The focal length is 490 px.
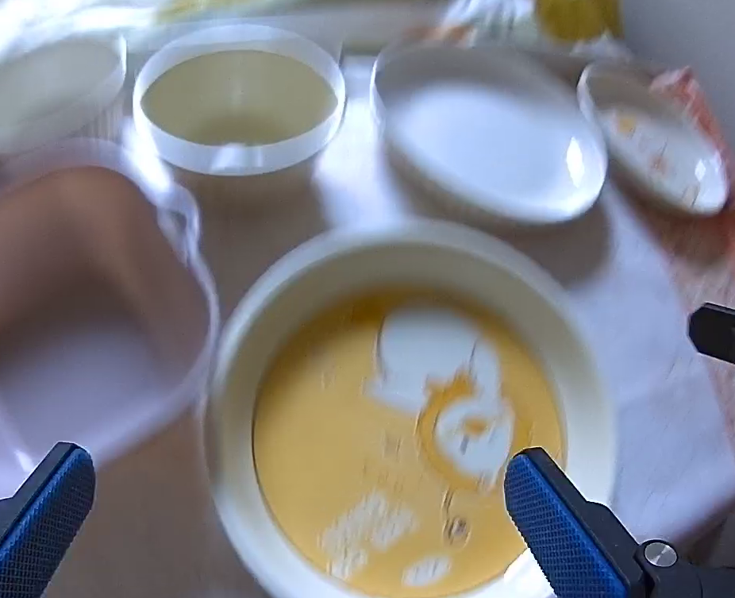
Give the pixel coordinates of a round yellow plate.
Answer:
(413,436)

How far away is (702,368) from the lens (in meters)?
0.350

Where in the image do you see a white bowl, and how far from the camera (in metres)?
[48, 90], 0.295 metres

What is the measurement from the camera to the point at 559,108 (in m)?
0.433

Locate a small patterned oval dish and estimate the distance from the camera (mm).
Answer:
(655,138), 476 mm

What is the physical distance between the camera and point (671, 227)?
422mm

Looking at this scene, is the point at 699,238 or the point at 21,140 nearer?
the point at 21,140

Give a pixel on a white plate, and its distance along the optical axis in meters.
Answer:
(492, 134), 0.413 meters

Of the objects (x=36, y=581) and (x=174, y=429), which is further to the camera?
(x=174, y=429)

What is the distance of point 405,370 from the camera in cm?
27.0

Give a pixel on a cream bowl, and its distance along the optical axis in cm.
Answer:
[238,102], 33.0 cm

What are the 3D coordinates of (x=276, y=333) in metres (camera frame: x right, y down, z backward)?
(-0.047, 0.018, -0.251)

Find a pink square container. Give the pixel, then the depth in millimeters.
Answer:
[48,317], 247 millimeters

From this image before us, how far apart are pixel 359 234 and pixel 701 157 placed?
45.4cm

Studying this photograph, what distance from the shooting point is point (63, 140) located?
255 mm

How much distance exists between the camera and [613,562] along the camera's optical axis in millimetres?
68

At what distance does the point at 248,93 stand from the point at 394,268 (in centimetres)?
17.6

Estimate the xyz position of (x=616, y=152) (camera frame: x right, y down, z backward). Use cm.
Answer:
(25.2, -14.5, -42.7)

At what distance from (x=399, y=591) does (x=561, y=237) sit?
29.0 centimetres

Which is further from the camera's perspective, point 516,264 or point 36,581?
point 516,264

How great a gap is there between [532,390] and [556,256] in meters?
0.129

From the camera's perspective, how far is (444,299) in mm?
291

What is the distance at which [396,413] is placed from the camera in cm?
25.9
